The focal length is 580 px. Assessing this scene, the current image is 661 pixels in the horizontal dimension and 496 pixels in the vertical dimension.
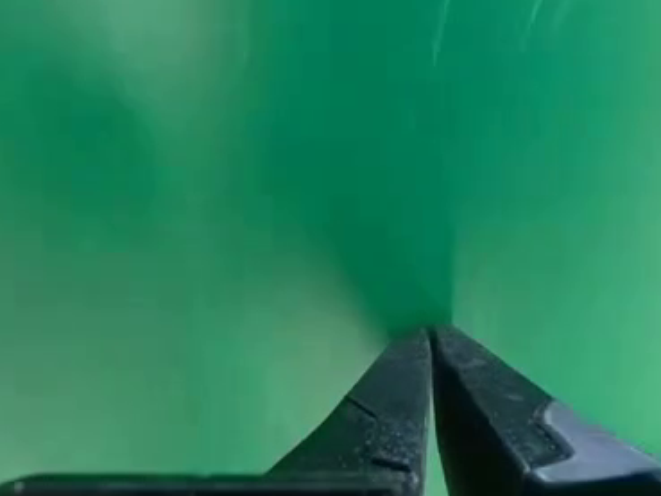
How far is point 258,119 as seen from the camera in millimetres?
78

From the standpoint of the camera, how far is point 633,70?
0.266ft

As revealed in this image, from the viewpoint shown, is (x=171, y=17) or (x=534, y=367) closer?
(x=171, y=17)

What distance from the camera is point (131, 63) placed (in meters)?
0.07

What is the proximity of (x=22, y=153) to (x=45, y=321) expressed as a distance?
0.03 m

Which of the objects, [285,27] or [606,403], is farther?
[606,403]

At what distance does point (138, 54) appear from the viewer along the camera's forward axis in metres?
0.07

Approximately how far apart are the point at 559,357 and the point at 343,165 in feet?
0.18

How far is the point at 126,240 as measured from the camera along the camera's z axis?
8.7cm

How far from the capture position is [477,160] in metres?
0.08

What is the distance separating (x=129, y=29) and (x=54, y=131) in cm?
1.7

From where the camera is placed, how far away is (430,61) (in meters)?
0.07

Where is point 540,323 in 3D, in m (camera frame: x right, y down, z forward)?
(0.038, 0.013, 0.101)

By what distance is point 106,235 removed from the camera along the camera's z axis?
0.282ft

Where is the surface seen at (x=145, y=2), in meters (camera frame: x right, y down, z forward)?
(-0.021, -0.029, 0.070)

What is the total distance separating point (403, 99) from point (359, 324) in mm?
37

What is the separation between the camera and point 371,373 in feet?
0.27

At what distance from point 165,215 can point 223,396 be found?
0.04 m

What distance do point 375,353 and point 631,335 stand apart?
0.05 m

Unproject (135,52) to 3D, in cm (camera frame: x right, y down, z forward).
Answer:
(-2.3, -2.4, 7.3)

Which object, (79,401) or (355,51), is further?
(79,401)
